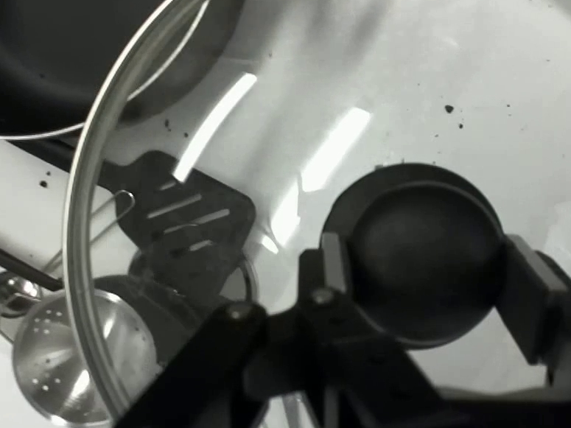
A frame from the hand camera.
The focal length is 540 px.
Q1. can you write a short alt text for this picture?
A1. a gripper reaches for the round black knob of a clear glass lid, with kitchen utensils lying nearby.

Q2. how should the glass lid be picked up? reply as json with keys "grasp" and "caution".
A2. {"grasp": "close the jaws around the sides of the black knob and lift straight up", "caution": "the glass can break, so move slowly and don't bump it"}

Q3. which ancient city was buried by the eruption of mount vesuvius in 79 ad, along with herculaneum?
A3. pompeii

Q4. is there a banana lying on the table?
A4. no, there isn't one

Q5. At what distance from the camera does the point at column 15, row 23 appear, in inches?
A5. around 16.1 inches

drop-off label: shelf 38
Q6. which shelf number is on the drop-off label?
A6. shelf 38

